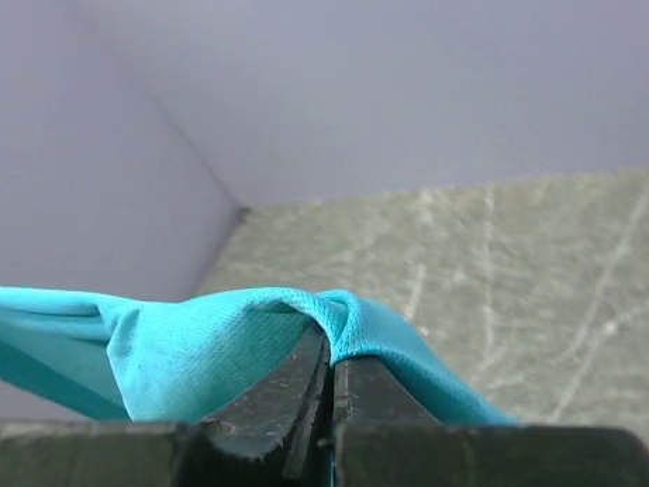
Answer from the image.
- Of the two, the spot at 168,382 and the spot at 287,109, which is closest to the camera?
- The spot at 168,382 is closer to the camera.
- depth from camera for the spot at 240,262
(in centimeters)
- About 107.8cm from the camera.
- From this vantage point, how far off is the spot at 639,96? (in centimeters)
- 67.8cm, roughly.
